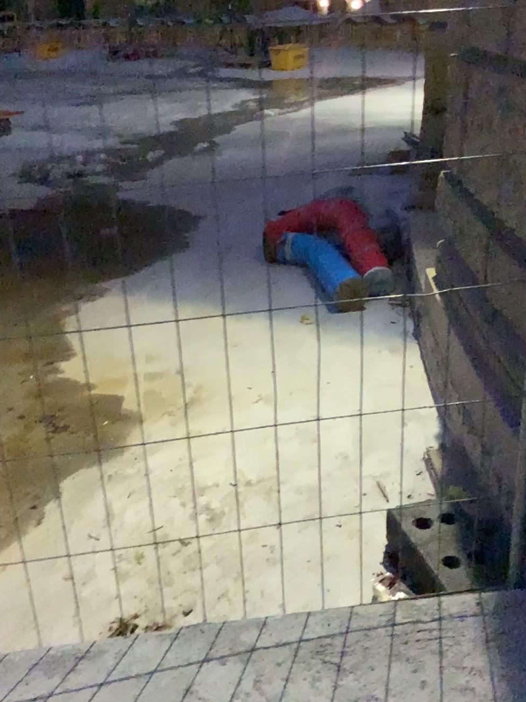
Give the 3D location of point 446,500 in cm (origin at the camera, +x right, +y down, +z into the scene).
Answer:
(58, 47, 264)

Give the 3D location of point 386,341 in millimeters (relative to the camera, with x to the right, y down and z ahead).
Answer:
(645, -50, 4425)

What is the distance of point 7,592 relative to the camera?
8.26ft

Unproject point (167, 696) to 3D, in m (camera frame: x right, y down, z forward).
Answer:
(-0.21, 0.77, 1.86)

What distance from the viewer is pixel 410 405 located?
3802mm

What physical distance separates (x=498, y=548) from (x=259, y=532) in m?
0.76

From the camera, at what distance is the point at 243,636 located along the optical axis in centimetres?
203

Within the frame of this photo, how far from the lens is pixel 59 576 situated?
8.49ft

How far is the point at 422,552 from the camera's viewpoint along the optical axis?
2401 millimetres

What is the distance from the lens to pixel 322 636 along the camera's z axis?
2.01 meters

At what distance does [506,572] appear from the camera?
249 centimetres

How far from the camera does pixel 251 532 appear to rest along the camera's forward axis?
274 cm

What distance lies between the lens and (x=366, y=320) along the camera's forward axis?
183 inches
